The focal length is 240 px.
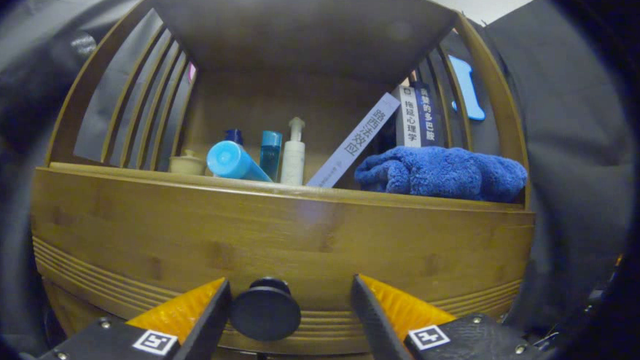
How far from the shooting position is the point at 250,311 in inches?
4.19

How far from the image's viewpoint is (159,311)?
78 mm

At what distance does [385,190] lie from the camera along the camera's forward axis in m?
0.230

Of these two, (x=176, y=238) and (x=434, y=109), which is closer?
(x=176, y=238)

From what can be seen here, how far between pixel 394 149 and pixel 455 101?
0.747 ft

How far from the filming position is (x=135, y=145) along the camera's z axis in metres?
0.330

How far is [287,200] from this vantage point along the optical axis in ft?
0.473

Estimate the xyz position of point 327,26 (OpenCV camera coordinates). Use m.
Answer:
(0.027, -0.351, 0.382)

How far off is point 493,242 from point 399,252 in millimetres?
100

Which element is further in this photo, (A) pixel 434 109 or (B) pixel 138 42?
(B) pixel 138 42

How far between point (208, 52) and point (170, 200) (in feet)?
1.686

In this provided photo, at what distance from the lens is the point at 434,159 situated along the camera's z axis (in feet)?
0.639

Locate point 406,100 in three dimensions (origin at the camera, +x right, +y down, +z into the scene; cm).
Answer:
(16.4, -17.1, 40.4)

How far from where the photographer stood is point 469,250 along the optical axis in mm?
158

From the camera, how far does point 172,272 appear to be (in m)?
0.128

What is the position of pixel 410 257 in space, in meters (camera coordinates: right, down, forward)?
(0.065, 0.061, 0.151)

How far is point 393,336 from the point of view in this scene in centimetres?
7.4

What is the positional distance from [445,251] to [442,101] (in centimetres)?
34.3

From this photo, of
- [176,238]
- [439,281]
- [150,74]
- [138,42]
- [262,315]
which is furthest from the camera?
[138,42]

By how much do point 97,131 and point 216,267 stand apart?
61.9 cm

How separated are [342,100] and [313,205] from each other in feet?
1.630

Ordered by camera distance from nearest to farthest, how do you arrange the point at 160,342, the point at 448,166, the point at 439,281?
the point at 160,342, the point at 439,281, the point at 448,166

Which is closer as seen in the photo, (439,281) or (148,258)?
(148,258)
